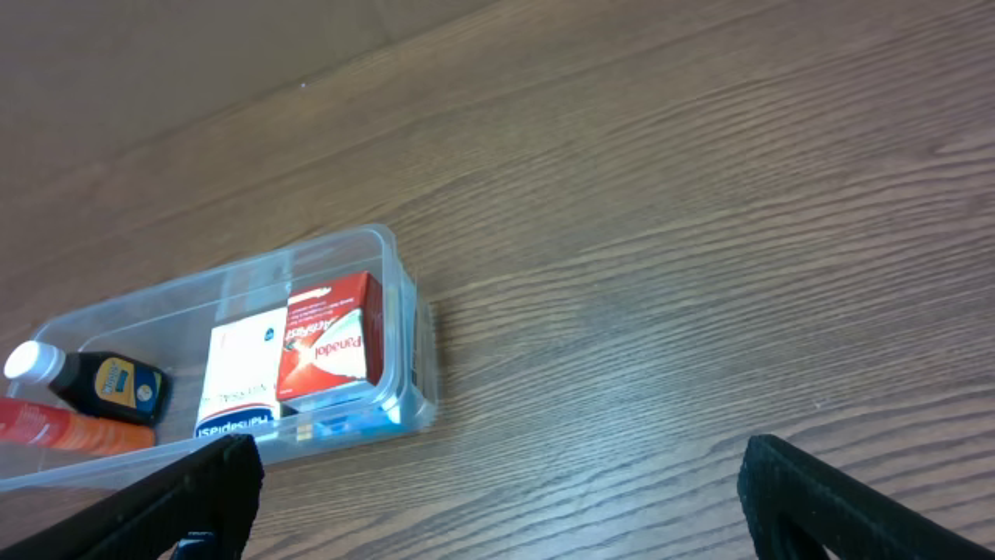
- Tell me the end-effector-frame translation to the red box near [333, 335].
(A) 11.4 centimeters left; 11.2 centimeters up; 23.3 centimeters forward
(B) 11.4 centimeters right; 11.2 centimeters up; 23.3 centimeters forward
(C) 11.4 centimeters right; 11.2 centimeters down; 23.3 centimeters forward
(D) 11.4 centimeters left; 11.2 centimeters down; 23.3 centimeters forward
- D
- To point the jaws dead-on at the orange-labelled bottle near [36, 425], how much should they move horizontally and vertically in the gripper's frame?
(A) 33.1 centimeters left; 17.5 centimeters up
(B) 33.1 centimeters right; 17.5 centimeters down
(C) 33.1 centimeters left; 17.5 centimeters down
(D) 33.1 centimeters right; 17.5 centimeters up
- C
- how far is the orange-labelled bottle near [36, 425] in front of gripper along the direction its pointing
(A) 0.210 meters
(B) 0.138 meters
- A
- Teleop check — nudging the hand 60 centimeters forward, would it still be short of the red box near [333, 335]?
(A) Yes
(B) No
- B
